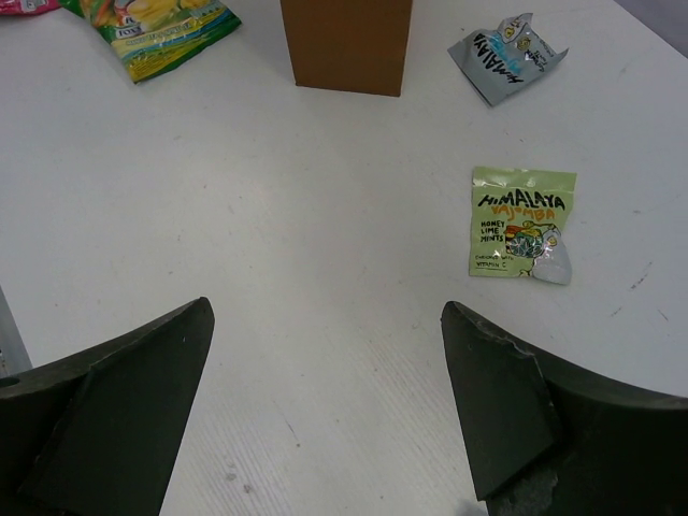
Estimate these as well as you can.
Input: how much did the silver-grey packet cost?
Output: I can't tell its price from the photo.
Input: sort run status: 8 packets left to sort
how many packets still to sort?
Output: 8 packets
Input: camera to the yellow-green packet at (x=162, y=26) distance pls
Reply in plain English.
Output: Estimated at 44.1 centimeters.
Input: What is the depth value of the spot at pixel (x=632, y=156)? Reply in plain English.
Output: The depth is 40.3 centimeters.
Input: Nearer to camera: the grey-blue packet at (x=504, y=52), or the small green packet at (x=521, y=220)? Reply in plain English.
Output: Closer: the small green packet
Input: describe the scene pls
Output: A gripper with two dark fingers is over a scuffed white surface that has a few colourful packets and a brown boxy object on it.
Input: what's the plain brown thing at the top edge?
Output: It looks like a brown box or block, only partly in view.
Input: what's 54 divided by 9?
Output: 54 divided by 9 is 6.
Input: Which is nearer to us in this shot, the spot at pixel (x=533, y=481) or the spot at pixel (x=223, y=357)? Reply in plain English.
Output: The closer one is the spot at pixel (x=533, y=481).
